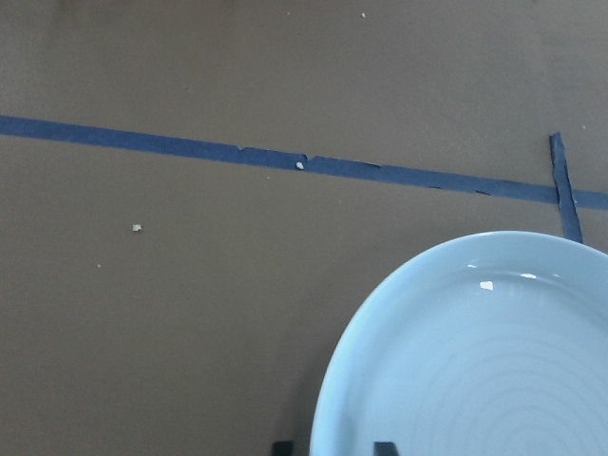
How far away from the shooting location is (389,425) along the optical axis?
169mm

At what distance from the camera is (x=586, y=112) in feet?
0.83

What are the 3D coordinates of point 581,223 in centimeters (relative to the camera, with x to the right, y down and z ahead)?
(14.0, -0.3, 22.2)

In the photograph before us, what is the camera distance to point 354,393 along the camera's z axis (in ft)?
0.55

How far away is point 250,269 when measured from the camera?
0.19 metres

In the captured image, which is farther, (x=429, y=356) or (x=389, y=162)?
(x=389, y=162)

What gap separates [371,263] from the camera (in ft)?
0.64

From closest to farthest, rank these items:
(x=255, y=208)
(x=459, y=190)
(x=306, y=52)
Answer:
(x=255, y=208) → (x=459, y=190) → (x=306, y=52)

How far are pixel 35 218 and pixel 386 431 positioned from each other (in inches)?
6.46

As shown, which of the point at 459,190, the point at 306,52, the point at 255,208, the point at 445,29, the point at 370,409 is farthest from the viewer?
the point at 445,29

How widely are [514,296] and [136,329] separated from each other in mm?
159

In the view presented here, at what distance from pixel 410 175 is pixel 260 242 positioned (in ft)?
0.27

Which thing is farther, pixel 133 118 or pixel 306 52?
pixel 306 52

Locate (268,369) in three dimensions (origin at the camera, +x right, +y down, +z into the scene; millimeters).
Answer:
(-14, 54, 172)

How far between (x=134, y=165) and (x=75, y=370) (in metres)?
0.09

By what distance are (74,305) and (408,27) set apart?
228 millimetres

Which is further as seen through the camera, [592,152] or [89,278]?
[592,152]

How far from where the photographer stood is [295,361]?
0.17 meters

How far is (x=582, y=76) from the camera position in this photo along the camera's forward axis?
26.5 cm

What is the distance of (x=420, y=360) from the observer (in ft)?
0.59

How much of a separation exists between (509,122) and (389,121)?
0.228 feet

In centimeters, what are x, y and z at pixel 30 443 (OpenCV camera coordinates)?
(-9.4, 7.3, 15.1)

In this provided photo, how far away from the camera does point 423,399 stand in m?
0.17
